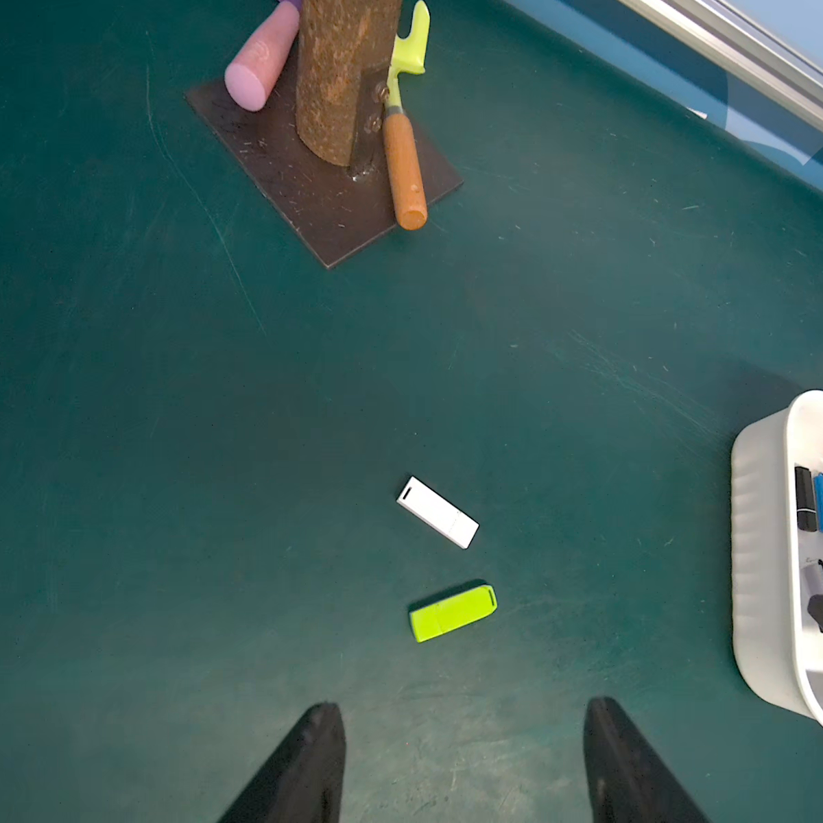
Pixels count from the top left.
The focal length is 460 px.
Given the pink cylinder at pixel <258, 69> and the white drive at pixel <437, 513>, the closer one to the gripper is the white drive.
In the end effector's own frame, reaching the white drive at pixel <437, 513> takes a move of 2.1 centimeters left, 9.5 centimeters down and 18.3 centimeters forward.
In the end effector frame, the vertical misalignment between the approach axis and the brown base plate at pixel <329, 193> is 8.0 centimeters up.
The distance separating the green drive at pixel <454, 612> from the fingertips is 20.8 centimeters.
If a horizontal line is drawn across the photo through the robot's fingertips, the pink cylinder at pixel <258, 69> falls above it.
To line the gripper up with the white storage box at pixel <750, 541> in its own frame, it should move 22.6 centimeters right and 15.5 centimeters down.
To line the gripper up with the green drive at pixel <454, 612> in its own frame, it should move 0.9 centimeters left and 14.3 centimeters down.
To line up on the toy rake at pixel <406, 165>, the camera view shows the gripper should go up.
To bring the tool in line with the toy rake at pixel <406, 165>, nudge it left.
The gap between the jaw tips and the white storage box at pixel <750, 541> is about 35.7 centimeters.
